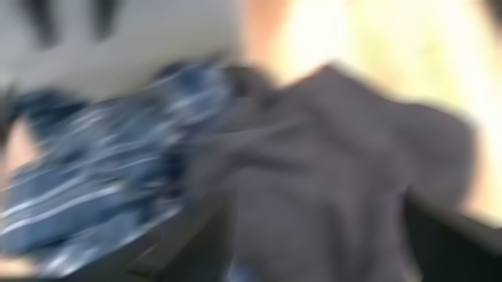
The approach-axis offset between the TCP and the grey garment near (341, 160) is 202 mm.
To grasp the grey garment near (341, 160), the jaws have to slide right.
